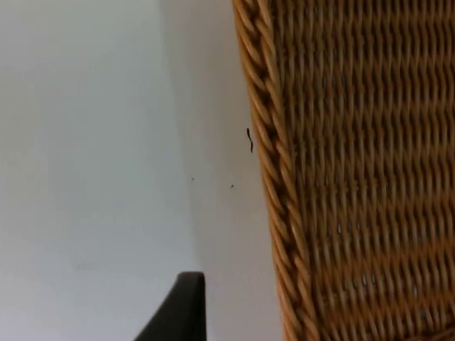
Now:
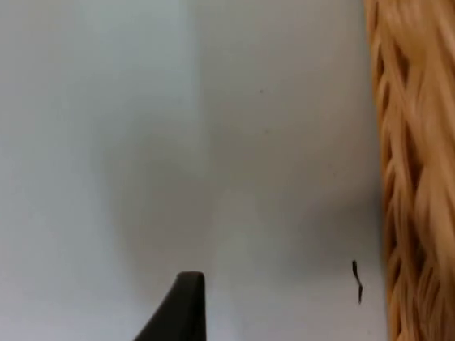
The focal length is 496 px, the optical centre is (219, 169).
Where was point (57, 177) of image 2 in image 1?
[88, 72]
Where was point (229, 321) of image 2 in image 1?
[178, 157]
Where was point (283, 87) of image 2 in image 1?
[205, 33]
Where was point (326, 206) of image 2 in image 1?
[231, 97]
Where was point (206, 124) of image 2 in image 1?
[165, 50]
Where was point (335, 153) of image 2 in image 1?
[234, 69]
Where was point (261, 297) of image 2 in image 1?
[195, 145]
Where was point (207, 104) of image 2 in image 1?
[165, 39]
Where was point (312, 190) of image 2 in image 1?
[223, 88]
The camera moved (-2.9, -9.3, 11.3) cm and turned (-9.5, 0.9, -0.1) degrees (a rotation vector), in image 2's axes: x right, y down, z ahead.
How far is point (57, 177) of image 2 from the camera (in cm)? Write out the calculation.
Same point in image 1: (88, 72)
Lens distortion: small
Corrected for the turn = (88, 72) rotated by (9.5, -0.9, 0.1) degrees = (73, -18)
Disparity in y = -18 - 177 = -195 px
Pixels from centre = -18 - 169 = -187 px
Depth = (focal length × move down - pixels from centre × move ahead) / disparity = (496 × (-9.3) - (-187) × 11.3) / (-195) = (-4612.8 - (-2113.1)) / (-195) = -2499.7 / (-195) = 12.8 cm
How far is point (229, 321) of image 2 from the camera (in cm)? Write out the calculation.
Same point in image 1: (178, 157)
Lens distortion: small
Corrected for the turn = (178, 157) rotated by (9.5, -0.9, 0.1) degrees = (169, 73)
Disparity in y = 73 - 321 = -248 px
Pixels from centre = 73 - 169 = -96 px
Depth = (focal length × move down - pixels from centre × move ahead) / disparity = (496 × (-9.3) - (-96) × 11.3) / (-248) = (-4612.8 - (-1084.8)) / (-248) = -3528 / (-248) = 14.2 cm
